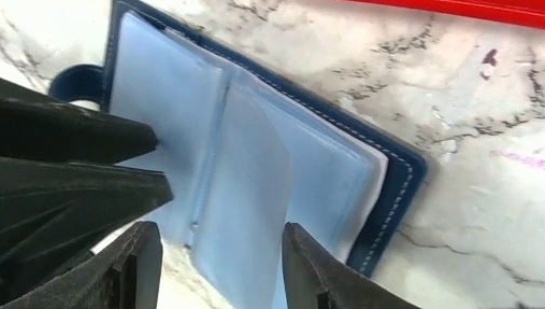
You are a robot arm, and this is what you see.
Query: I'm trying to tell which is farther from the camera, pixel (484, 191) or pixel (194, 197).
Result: pixel (194, 197)
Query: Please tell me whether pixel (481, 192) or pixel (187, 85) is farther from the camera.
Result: pixel (187, 85)
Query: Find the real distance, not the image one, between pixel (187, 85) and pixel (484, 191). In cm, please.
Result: 11.6
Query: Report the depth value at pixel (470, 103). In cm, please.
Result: 13.9
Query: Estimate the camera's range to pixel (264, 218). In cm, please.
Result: 18.2
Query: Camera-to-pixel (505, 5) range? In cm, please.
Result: 9.9
